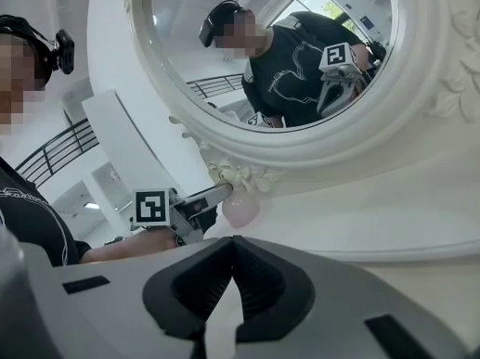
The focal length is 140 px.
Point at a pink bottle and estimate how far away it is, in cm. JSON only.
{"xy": [240, 207], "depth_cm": 29.9}
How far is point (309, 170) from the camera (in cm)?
20.5
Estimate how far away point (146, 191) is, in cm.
21.5
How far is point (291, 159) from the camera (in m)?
0.206
